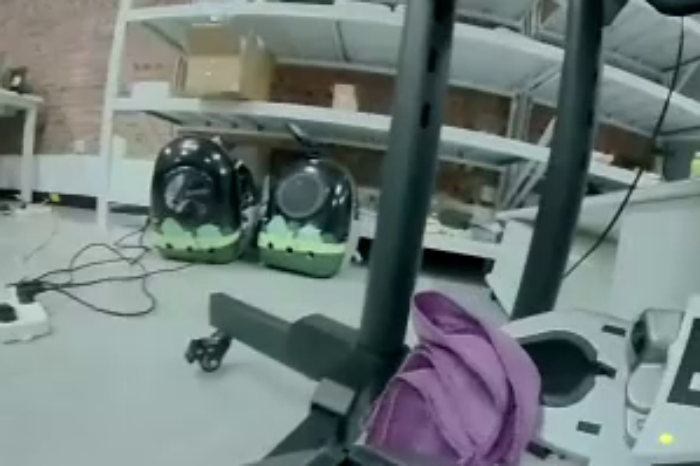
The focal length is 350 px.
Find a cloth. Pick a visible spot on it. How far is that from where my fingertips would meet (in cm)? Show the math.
Where the fingertips would meet: pixel (363, 442), depth ~ 11.0 cm
Cloth: pixel (455, 380), depth ~ 18.4 cm
Ahead = object depth - fingertip depth = 18.4 - 11.0 = 7.4 cm
Right of the fingertips ~ 5.5 cm
Down from the fingertips ~ 0.2 cm
Total distance = sqrt(ahead**2 + right**2 + down**2) = sqrt(7.4**2 + 5.5**2 + 0.2**2) = 9.2 cm
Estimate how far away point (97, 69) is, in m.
1.965
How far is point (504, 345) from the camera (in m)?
0.190
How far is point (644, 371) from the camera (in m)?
0.144
